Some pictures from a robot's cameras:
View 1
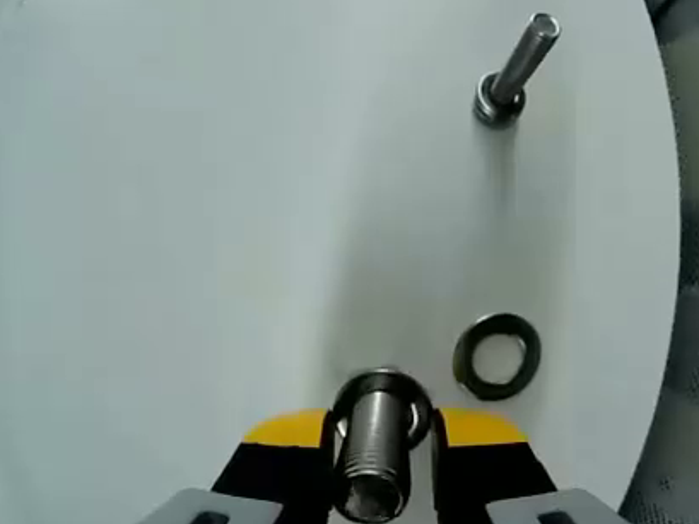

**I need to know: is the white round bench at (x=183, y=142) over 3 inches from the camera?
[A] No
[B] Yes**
[B] Yes

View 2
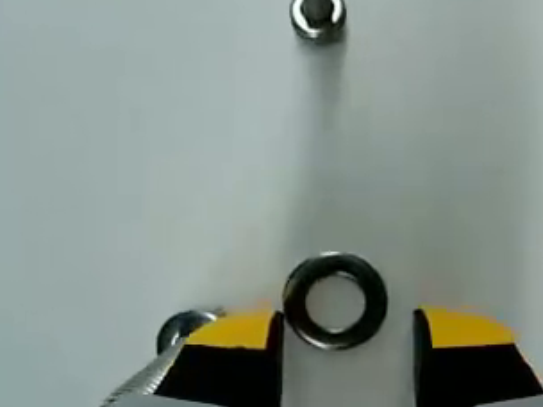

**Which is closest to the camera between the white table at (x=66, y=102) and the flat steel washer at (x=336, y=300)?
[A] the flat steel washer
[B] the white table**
[A] the flat steel washer

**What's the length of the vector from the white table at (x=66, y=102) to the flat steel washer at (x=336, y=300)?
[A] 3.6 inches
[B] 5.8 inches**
[B] 5.8 inches

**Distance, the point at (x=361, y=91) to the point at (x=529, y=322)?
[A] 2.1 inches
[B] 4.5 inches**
[B] 4.5 inches

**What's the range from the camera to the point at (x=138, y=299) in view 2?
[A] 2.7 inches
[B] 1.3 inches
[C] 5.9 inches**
[C] 5.9 inches

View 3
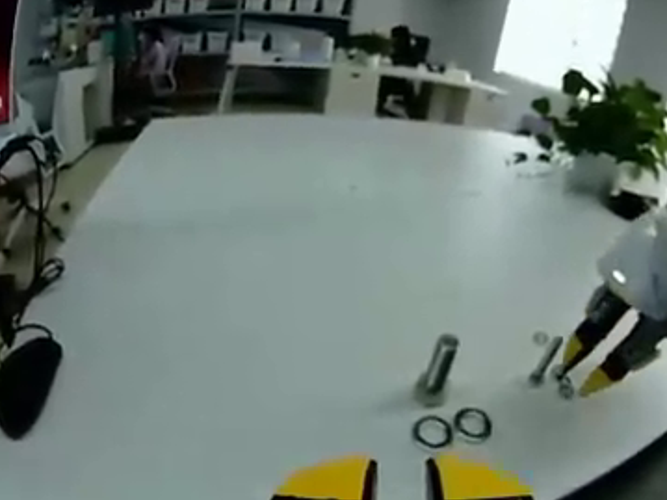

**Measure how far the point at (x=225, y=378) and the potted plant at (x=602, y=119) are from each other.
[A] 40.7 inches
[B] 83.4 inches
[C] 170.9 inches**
[A] 40.7 inches

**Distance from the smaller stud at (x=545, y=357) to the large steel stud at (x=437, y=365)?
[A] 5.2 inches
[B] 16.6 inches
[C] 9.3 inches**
[A] 5.2 inches

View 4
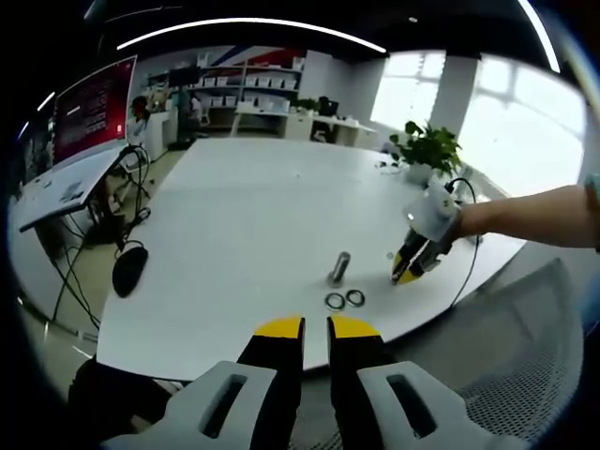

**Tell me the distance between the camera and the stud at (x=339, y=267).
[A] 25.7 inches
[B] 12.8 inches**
[B] 12.8 inches

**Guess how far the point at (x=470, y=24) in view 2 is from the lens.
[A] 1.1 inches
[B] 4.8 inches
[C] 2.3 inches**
[B] 4.8 inches

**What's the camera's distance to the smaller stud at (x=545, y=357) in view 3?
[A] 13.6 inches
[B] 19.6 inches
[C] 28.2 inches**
[A] 13.6 inches

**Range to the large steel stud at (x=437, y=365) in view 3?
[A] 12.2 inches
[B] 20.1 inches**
[A] 12.2 inches

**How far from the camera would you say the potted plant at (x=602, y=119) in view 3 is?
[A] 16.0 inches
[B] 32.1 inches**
[B] 32.1 inches

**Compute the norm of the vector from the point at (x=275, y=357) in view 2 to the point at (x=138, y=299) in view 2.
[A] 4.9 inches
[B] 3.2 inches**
[B] 3.2 inches

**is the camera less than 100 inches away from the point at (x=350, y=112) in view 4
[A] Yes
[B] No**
[B] No

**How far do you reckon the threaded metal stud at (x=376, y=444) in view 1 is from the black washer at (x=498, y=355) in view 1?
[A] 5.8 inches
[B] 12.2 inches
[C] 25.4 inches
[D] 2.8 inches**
[D] 2.8 inches

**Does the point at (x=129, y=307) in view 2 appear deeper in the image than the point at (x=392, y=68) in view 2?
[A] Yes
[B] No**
[A] Yes

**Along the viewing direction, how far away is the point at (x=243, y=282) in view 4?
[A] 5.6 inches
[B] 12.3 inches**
[B] 12.3 inches

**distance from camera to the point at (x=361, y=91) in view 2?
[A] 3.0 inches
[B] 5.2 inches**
[B] 5.2 inches

